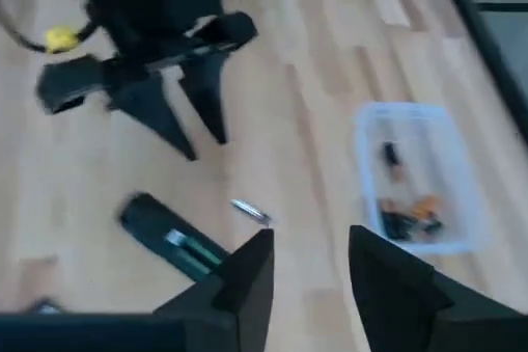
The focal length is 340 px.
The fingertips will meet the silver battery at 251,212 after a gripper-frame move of 2 inches left, 4 inches down and 9 inches forward.
